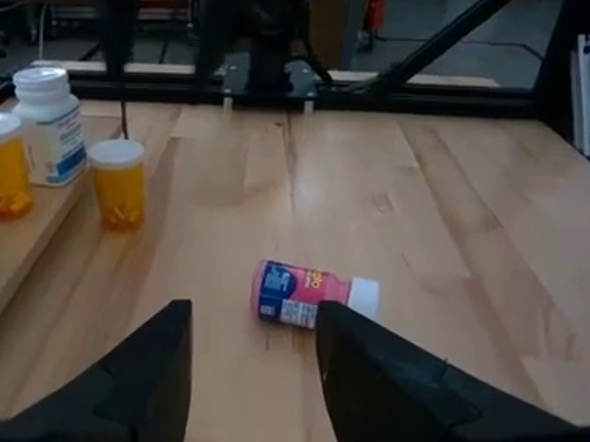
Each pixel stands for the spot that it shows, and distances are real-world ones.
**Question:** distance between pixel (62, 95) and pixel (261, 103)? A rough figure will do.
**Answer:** Around 35cm

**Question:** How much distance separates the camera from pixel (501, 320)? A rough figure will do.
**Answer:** Around 37cm

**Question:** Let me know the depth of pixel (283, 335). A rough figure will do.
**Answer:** Around 33cm

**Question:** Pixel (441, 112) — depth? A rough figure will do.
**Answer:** Around 71cm

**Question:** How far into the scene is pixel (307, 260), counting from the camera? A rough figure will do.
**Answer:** Around 40cm

